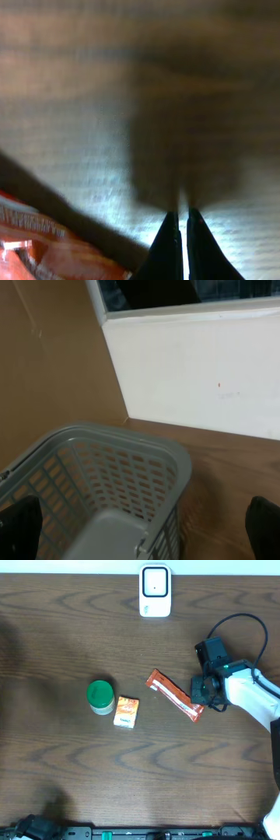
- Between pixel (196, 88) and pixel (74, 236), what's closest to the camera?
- pixel (196, 88)
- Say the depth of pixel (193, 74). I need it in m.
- 0.090 m
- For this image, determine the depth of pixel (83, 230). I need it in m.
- 0.114 m
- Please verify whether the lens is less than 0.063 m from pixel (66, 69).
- nope
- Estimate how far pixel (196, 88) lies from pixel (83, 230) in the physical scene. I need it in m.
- 0.077 m
